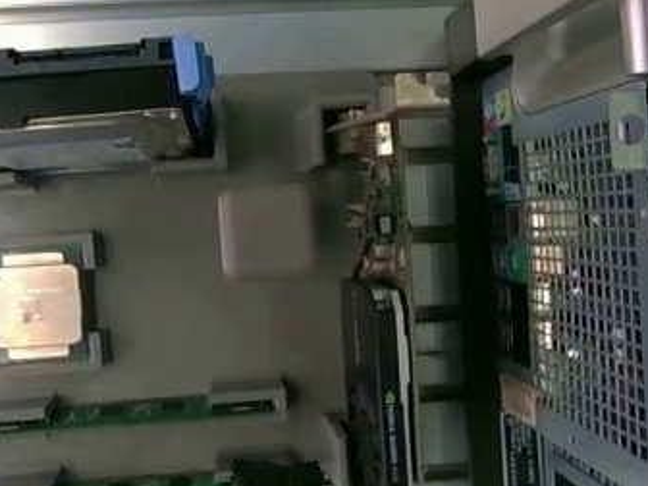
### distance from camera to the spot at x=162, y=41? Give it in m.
It's about 0.219 meters away.

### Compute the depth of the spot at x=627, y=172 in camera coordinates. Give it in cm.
The depth is 25.3 centimeters.

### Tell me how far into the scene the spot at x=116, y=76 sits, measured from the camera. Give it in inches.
It's roughly 8.5 inches from the lens.

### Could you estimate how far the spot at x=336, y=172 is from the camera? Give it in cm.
It's about 37.4 centimeters away.

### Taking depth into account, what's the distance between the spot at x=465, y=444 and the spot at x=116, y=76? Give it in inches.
About 10.5 inches, straight-line.

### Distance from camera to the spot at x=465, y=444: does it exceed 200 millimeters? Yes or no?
Yes.

